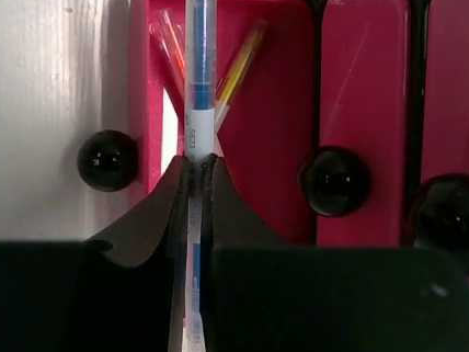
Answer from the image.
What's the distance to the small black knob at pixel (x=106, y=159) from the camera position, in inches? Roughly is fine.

8 inches.

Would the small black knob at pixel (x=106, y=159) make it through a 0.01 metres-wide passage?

No.

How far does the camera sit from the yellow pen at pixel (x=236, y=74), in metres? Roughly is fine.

0.24 metres.

